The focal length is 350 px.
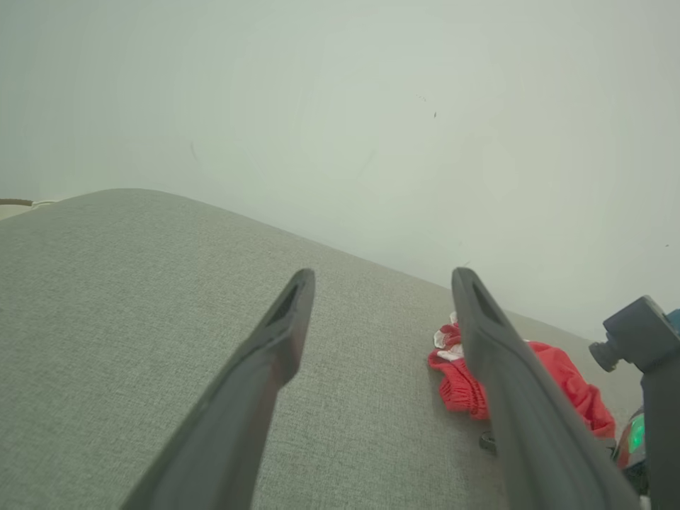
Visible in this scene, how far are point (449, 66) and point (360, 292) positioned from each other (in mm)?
439

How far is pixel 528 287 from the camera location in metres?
0.711

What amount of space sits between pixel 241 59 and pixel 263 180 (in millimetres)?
208

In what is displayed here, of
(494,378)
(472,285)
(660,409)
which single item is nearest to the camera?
(494,378)

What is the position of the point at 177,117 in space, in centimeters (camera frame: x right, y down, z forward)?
(-29.5, -25.1, 67.0)

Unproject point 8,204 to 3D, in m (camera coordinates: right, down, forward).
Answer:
(-0.660, -0.101, 0.737)

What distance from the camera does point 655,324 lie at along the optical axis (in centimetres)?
15.0

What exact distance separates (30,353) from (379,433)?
0.239 meters

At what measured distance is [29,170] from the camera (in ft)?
2.446

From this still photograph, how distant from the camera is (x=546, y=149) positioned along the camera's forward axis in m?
0.610

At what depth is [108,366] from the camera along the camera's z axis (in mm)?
241

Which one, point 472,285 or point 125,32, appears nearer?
point 472,285

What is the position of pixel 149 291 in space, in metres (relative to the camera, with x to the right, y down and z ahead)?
(-0.163, 0.032, 0.314)

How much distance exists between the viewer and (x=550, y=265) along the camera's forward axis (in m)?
0.688

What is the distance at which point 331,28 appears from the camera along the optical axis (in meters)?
0.587

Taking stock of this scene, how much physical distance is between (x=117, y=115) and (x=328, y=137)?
0.392 m

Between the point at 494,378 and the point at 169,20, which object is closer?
the point at 494,378

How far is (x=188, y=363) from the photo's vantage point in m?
0.258

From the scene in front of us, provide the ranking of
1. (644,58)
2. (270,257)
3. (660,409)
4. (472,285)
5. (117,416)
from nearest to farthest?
(472,285), (660,409), (117,416), (270,257), (644,58)

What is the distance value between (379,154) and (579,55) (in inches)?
15.03

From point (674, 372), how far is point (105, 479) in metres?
0.291

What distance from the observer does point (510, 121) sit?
1.975 ft

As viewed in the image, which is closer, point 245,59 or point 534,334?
point 534,334
